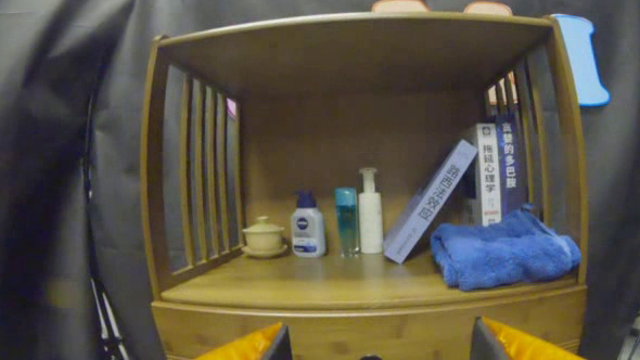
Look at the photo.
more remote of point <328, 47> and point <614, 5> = point <614, 5>
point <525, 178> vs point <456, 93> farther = point <456, 93>
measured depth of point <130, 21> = 77.0 cm
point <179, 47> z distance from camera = 44.6 cm
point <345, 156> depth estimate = 74.7 cm
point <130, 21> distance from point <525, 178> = 102.6 cm
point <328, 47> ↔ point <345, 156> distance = 31.4 cm
